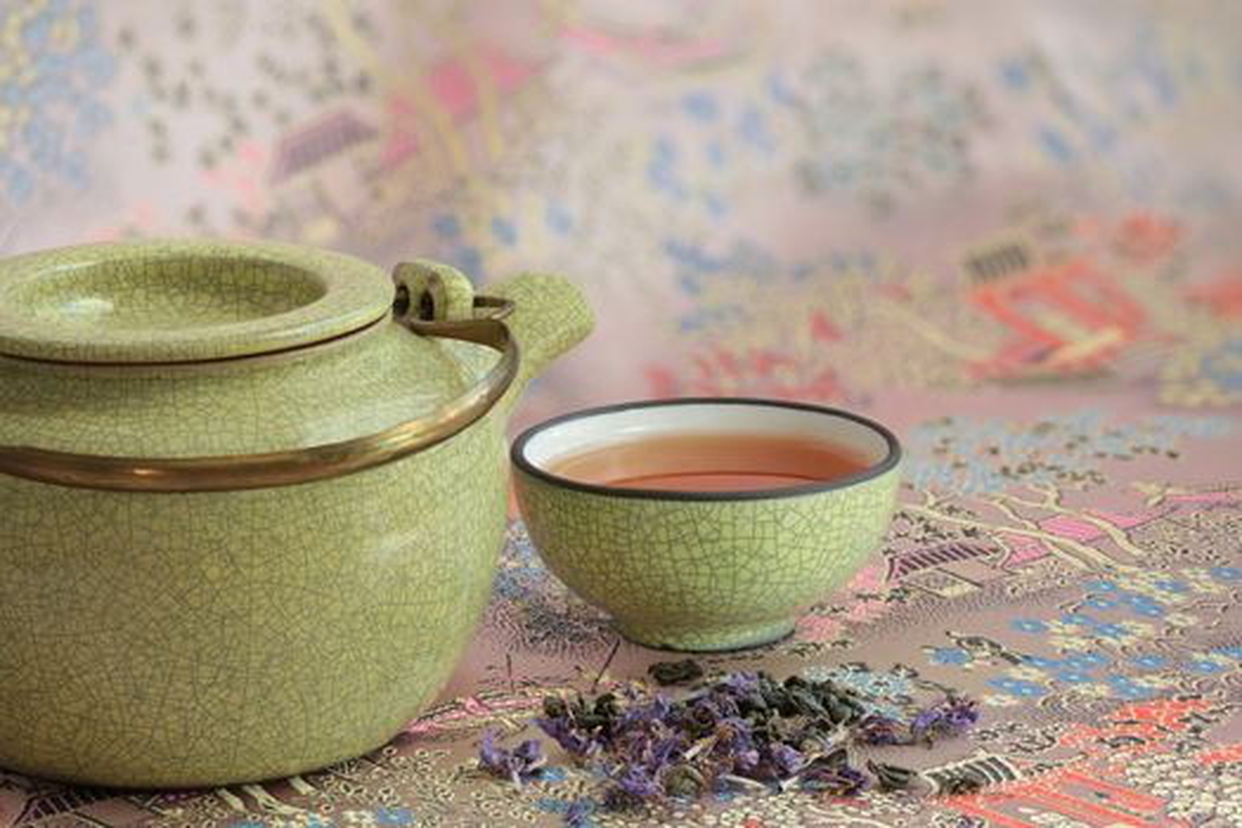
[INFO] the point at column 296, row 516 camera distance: 71.4 cm
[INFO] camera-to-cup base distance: 81.2 cm
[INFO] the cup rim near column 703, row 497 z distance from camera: 77.9 cm
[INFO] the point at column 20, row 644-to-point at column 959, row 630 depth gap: 10.9 cm
